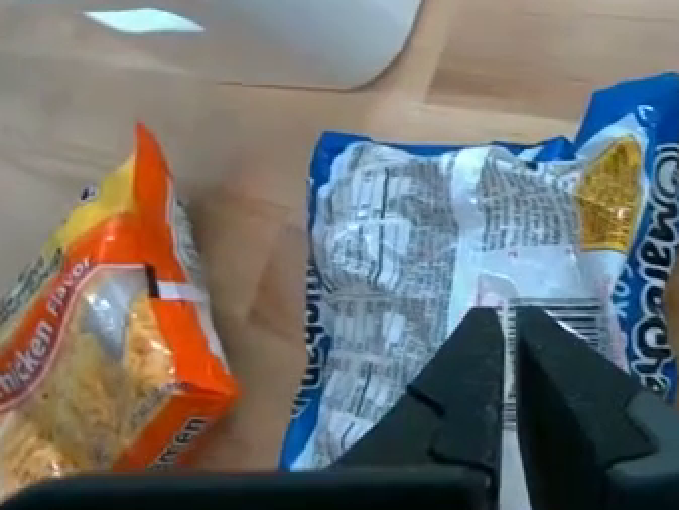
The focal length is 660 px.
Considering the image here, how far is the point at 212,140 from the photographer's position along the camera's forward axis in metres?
0.288

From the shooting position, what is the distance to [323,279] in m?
0.177

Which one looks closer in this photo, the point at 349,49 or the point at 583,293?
the point at 583,293

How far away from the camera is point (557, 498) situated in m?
0.074

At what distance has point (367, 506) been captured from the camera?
0.036 metres

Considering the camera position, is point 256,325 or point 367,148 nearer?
point 367,148

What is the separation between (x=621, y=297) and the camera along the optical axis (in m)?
0.121

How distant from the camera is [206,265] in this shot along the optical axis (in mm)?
268

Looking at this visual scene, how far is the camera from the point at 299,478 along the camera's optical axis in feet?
0.122

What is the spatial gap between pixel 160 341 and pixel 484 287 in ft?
0.375

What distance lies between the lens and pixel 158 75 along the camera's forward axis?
333mm

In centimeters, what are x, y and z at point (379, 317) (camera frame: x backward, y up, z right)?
(-16.3, -1.5, 1.1)

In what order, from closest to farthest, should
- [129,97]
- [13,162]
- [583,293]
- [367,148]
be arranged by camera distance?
[583,293] < [367,148] < [129,97] < [13,162]

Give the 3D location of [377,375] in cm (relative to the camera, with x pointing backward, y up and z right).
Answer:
(-16.0, -2.9, 1.0)

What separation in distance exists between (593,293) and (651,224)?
1.9 centimetres

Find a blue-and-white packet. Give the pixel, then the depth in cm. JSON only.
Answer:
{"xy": [484, 252], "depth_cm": 14.5}

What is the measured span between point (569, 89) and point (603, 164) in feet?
0.193

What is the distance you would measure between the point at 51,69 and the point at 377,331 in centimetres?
33.5
